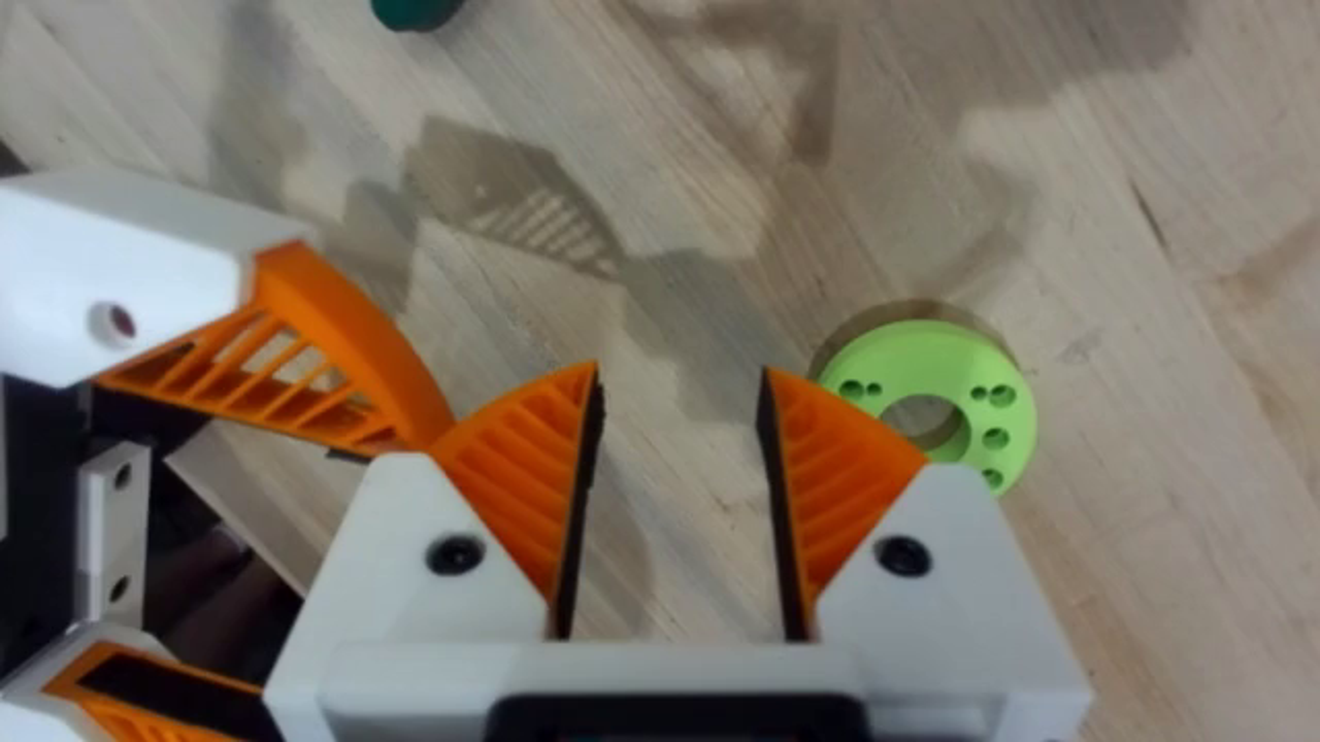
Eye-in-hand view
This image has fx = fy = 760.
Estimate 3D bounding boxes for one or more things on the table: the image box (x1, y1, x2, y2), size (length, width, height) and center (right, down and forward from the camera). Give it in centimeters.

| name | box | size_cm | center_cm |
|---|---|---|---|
| lime green plastic ring | [819, 319, 1037, 497] | [9.1, 5.1, 2.0] | [11.7, 0.6, 30.9] |

